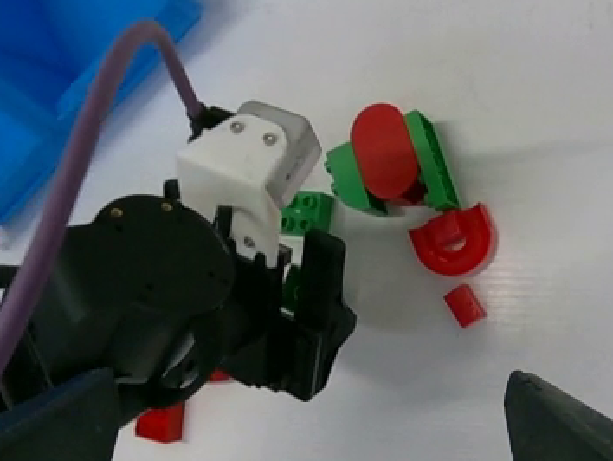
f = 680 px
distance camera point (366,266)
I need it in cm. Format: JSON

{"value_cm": 46.7}

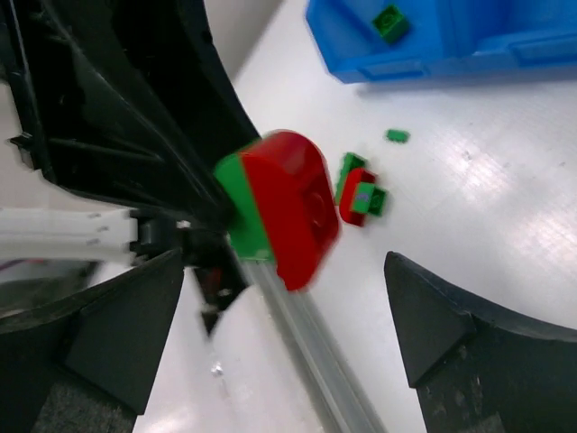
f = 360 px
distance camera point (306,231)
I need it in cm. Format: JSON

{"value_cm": 13.5}

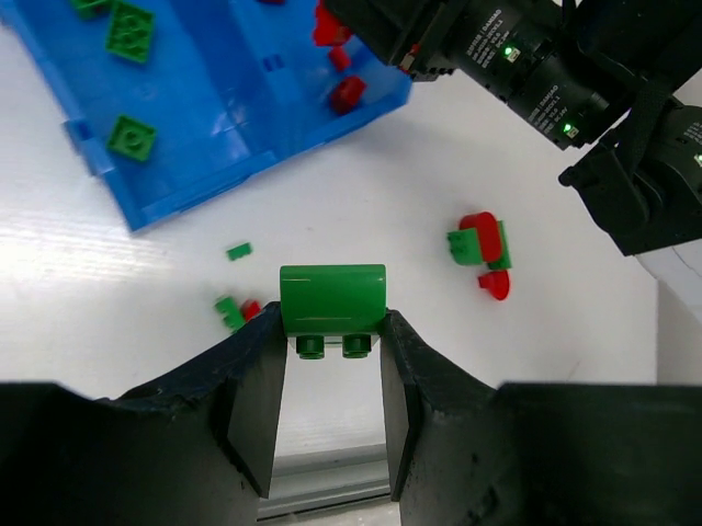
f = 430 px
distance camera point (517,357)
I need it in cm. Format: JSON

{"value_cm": 60.1}

